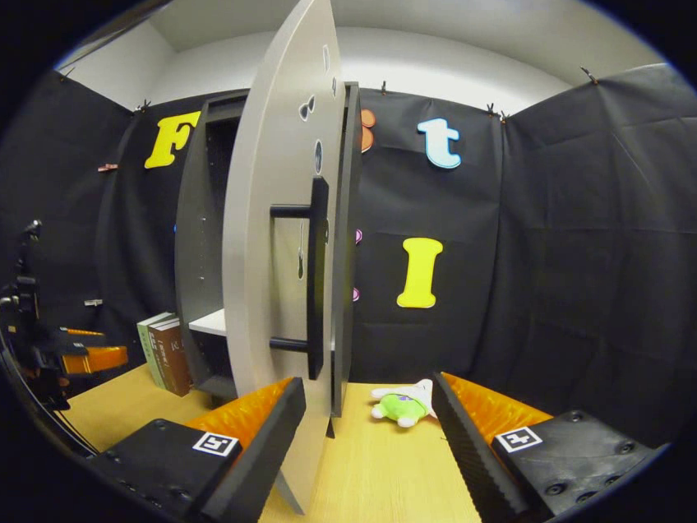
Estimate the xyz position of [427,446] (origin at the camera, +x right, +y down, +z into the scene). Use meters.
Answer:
(0.187, 0.522, 0.485)

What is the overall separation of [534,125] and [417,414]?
1.218m

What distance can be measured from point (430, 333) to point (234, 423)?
3.330 ft

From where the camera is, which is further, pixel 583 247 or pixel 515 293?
pixel 515 293

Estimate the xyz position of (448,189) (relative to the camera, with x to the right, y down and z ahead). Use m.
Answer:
(0.388, -0.320, 0.948)

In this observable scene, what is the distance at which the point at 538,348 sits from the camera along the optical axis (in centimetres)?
68.6

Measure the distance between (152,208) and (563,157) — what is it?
1.621m

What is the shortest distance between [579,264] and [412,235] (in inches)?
23.91

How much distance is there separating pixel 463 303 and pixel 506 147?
0.795 meters

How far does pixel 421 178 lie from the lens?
0.938 meters

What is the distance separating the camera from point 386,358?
1.008 metres

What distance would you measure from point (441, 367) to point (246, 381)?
108.2cm

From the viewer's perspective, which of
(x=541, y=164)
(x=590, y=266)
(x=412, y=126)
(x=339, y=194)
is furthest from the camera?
(x=412, y=126)

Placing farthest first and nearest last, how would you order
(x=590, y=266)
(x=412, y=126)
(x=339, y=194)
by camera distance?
1. (x=412, y=126)
2. (x=590, y=266)
3. (x=339, y=194)

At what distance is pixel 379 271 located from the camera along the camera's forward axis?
0.965m

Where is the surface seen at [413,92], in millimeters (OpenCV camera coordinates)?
(282, -867, 942)

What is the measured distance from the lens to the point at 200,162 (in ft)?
1.655

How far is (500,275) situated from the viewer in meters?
0.940

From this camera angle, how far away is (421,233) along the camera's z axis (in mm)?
956

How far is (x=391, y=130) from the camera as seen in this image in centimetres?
92.1

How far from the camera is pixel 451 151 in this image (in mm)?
934

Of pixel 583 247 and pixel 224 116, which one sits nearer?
pixel 224 116
